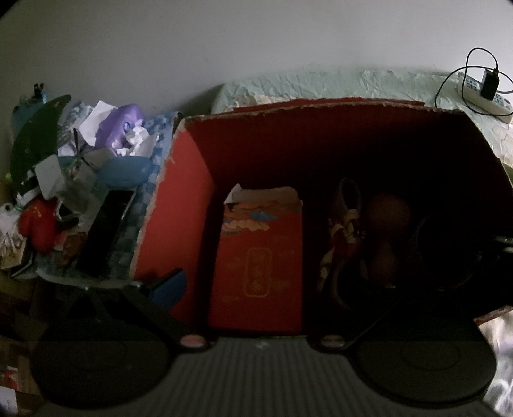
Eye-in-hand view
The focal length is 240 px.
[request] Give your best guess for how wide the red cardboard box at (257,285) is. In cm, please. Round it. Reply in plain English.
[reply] The true width of the red cardboard box at (257,285) is 8 cm.
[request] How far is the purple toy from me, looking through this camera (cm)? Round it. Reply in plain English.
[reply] Seen from the camera, the purple toy lies at a depth of 44 cm.
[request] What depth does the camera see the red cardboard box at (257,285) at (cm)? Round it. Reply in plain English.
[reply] The camera's distance to the red cardboard box at (257,285) comes out to 20 cm.
